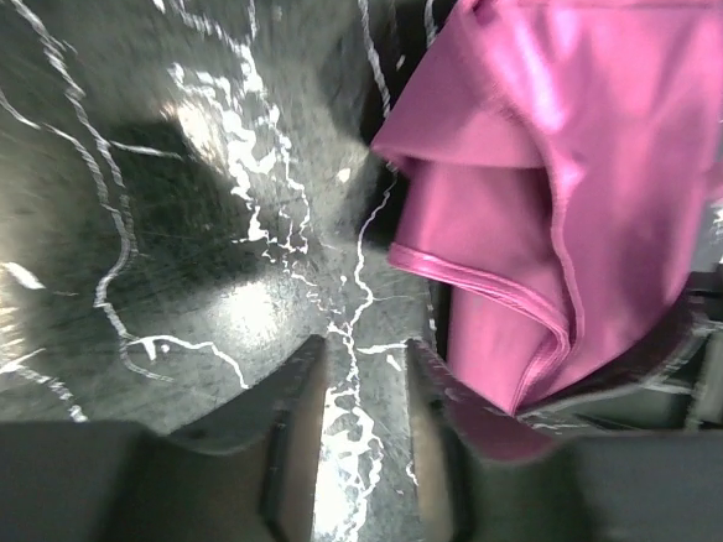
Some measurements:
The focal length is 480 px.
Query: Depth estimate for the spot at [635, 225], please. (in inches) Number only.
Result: 9.9
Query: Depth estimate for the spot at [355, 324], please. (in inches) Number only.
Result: 7.8
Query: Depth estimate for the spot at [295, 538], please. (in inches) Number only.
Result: 3.0
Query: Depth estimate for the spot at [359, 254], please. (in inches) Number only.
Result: 7.4
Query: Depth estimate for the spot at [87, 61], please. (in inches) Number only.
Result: 5.0
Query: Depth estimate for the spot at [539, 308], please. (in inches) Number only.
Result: 8.4
